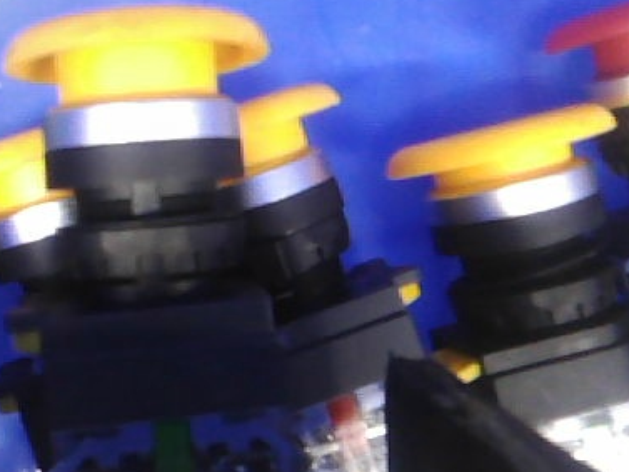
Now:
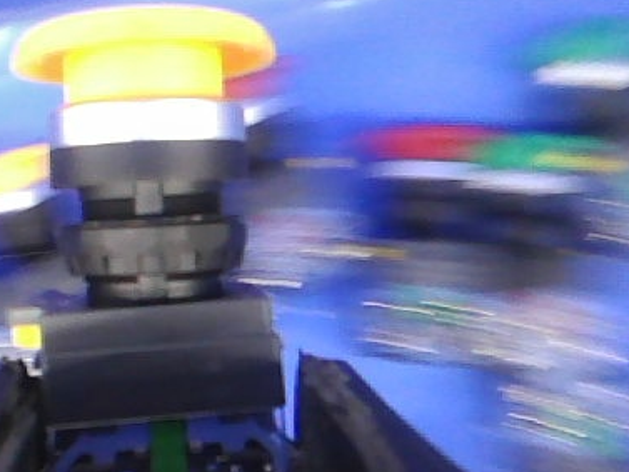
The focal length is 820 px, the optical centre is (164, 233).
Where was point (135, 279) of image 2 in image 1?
moved
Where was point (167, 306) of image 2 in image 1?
moved
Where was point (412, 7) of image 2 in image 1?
out of view
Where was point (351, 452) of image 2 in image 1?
on the gripper
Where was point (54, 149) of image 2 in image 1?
moved
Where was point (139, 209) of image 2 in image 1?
moved
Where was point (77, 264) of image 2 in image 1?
moved
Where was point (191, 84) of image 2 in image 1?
moved
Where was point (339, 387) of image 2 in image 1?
on the gripper
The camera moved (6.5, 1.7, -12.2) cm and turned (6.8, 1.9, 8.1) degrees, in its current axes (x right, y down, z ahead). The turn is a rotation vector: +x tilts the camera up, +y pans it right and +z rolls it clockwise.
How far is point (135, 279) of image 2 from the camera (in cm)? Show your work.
Match in image 1: it moved, so can't triangulate
Depth by eye ≈ 11.0 cm
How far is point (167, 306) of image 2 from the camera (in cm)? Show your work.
Match in image 1: it moved, so can't triangulate
Depth by eye ≈ 10.8 cm
